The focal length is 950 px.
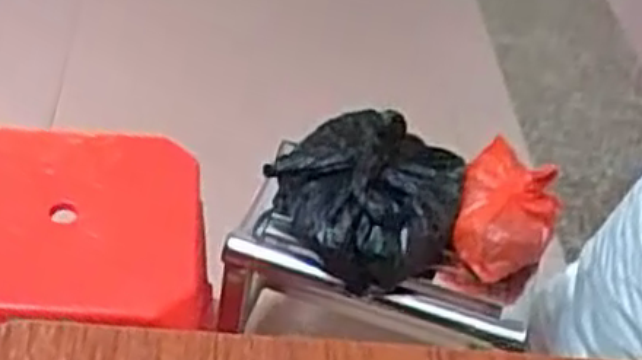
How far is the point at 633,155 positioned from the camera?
145.9cm

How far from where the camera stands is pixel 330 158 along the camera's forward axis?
0.963 m

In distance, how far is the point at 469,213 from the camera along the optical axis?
3.206 feet

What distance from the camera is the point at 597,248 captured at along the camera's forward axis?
3.493ft

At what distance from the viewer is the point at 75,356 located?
38.6 cm

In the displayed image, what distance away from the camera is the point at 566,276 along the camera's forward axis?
1158 millimetres

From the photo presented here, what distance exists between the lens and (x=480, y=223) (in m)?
0.960

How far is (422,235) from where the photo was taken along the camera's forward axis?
928 millimetres

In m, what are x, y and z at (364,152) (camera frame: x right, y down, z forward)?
(0.040, -0.026, 0.950)

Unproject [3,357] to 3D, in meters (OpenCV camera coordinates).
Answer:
(-0.131, 0.073, 0.375)

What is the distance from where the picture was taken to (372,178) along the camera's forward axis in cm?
91.7

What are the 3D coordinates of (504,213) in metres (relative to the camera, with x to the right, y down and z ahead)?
(0.172, 0.034, 0.948)

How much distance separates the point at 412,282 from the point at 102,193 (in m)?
0.304
